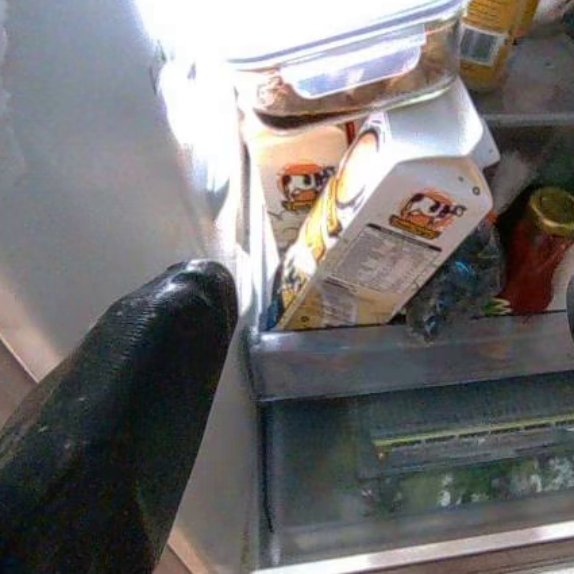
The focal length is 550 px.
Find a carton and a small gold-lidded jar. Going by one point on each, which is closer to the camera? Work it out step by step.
Carton: at (384, 228), depth ≈ 32.0 cm
Small gold-lidded jar: at (538, 242), depth ≈ 36.6 cm
Compare the depths: 32.0 < 36.6
Closer: carton
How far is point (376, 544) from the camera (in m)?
0.41
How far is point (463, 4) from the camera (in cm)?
27.2
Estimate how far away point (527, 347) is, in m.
0.44
